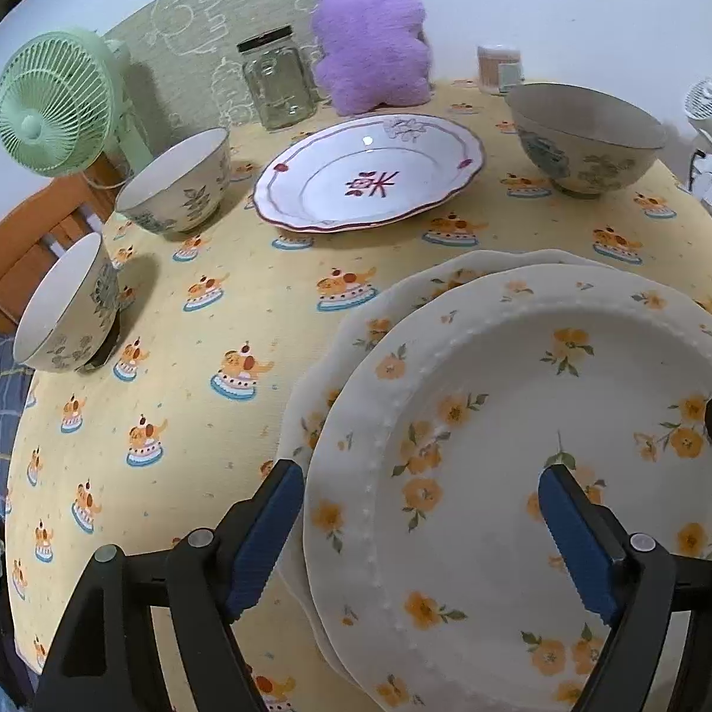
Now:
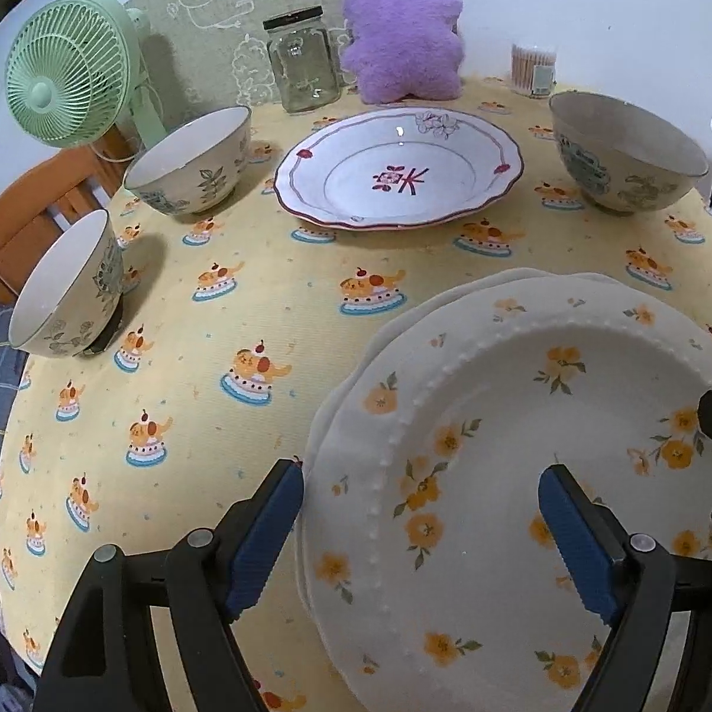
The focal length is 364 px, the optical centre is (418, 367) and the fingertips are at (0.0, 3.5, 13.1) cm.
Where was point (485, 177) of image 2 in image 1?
[449, 173]
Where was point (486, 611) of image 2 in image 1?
[477, 581]
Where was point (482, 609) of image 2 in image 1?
[473, 578]
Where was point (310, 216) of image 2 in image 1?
[286, 223]
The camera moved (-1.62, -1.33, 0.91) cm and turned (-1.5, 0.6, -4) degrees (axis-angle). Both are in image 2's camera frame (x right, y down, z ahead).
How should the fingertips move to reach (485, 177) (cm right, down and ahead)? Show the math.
In image 1: (449, 173)
Lens distortion: too large to triangulate
Depth ≈ 22.8 cm
Right of the camera ≈ 4.7 cm
Down from the camera ≈ -13.4 cm
From the fingertips = (right, down, depth) − fingertips = (4.7, -13.4, 22.8) − (0.0, 3.5, 13.1) = (4.7, -16.9, 9.7) cm
Between the fingers? no
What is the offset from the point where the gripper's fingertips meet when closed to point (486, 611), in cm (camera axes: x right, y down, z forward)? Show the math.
In image 1: (477, 581)
Lens distortion: too large to triangulate
Depth ≈ 11.6 cm
Right of the camera ≈ 2.6 cm
Down from the camera ≈ 9.4 cm
From the fingertips = (right, down, depth) − fingertips = (2.6, 9.4, 11.6) − (0.0, 3.5, 13.1) = (2.6, 5.9, -1.5) cm
Between the fingers? no
